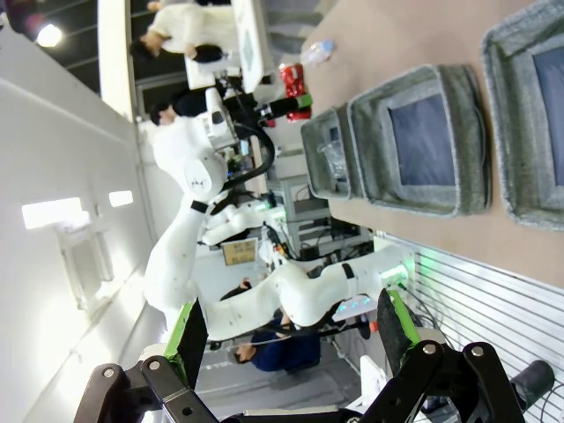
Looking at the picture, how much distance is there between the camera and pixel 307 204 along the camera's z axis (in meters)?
2.73

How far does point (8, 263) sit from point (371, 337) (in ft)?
11.37

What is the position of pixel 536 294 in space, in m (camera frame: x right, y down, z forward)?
(0.485, 0.145, 0.460)

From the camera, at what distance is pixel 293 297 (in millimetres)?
818

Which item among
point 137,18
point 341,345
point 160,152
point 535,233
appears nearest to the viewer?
point 535,233

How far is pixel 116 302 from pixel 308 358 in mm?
2171

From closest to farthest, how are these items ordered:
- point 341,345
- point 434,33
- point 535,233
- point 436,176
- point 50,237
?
point 535,233
point 434,33
point 436,176
point 50,237
point 341,345

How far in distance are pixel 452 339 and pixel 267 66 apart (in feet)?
5.21

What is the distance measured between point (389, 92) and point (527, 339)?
571 millimetres

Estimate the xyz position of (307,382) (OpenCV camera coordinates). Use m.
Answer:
(0.384, 2.302, 4.100)

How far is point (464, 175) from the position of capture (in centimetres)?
38.0

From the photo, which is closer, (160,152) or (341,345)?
(160,152)

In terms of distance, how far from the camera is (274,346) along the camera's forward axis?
282.0 centimetres

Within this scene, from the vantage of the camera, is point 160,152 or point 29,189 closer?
point 160,152

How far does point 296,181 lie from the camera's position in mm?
2582

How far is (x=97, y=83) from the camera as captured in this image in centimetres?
454.2

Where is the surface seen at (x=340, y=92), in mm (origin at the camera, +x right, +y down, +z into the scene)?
(163, -343, 823)

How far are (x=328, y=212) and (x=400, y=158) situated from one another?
2075 millimetres

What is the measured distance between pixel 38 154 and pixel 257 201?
6.809 ft

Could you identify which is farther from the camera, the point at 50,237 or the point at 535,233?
the point at 50,237

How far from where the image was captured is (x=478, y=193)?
39.1 centimetres

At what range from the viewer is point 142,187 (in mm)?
5678

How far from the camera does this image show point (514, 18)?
217mm
